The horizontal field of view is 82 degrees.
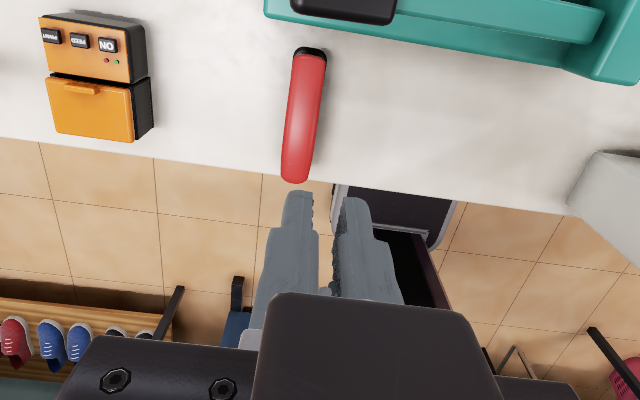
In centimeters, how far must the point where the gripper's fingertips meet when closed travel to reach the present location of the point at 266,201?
135.3

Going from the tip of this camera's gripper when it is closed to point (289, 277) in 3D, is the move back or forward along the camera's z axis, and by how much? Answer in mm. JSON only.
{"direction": "back", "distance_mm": 55}

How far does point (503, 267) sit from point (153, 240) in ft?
5.14

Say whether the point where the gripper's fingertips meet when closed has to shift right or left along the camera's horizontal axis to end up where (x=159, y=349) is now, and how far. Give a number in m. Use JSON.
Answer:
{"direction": "left", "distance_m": 0.031}

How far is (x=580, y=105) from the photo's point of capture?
437 millimetres

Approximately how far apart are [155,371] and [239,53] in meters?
0.40

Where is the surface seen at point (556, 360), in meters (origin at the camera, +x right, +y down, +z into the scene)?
(1.292, 0.877, 2.004)

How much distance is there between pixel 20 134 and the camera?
456 mm

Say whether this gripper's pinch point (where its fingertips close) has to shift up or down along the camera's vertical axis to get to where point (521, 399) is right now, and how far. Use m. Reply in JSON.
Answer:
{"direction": "down", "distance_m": 0.029}

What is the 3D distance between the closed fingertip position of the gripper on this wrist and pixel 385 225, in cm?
111.2

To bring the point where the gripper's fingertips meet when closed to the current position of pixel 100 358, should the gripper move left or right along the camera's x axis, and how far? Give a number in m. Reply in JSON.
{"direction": "left", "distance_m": 0.040}

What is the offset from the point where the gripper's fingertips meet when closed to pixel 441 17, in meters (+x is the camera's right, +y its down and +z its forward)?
(0.086, -0.140, 0.104)

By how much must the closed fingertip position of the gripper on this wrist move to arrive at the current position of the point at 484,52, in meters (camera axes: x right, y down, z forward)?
(0.161, -0.154, 0.203)

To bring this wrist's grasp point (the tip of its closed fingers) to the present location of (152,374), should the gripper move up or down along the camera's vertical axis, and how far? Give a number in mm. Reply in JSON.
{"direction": "down", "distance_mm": 21}

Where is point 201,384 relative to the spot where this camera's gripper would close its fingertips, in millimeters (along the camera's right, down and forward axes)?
(-22, 22, -95)

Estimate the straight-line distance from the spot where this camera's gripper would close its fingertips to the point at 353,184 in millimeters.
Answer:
337

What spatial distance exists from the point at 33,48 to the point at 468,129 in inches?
20.02

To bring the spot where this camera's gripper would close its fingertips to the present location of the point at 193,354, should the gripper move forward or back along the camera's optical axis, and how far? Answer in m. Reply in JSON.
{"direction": "back", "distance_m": 0.091}

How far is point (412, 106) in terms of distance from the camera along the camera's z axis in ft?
1.44

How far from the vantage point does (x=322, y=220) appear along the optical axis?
154.0cm
